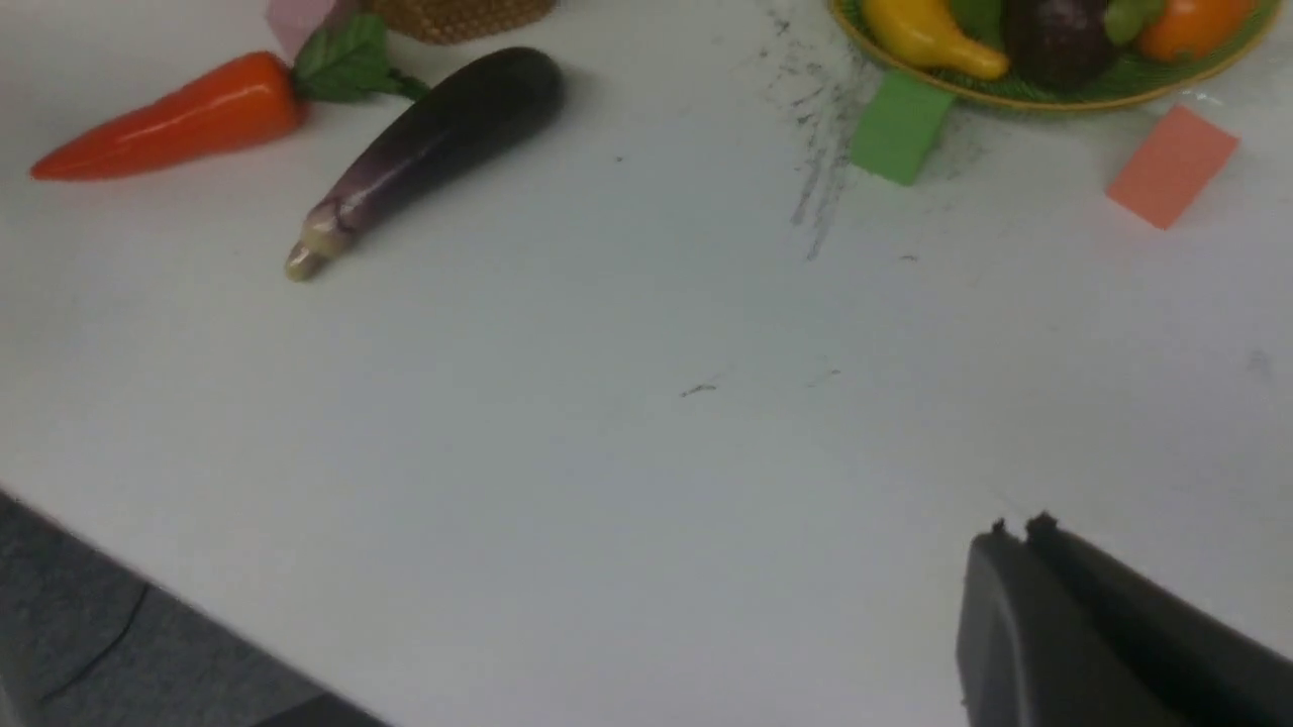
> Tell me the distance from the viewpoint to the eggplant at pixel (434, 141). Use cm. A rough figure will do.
Around 47 cm
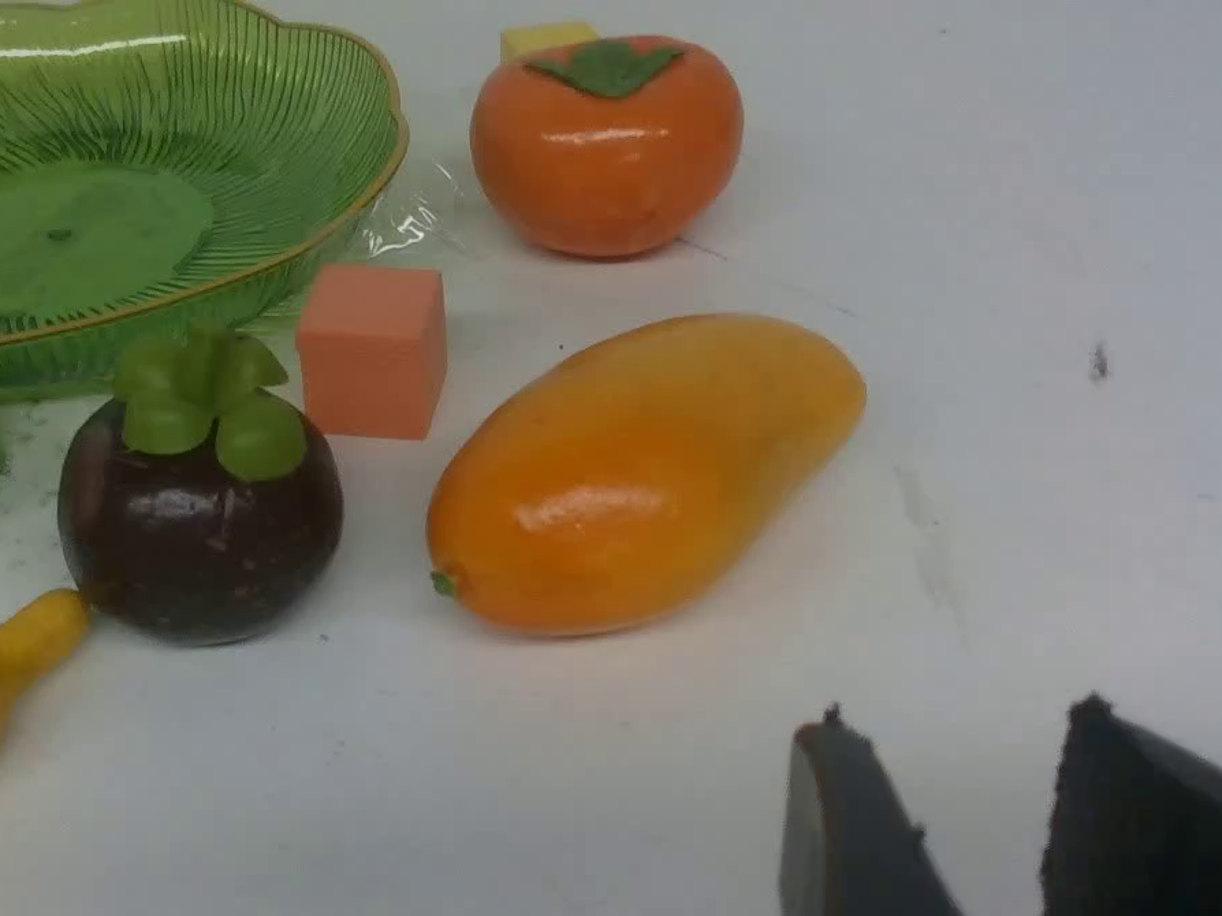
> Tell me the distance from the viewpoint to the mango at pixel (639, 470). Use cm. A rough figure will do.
Around 28 cm
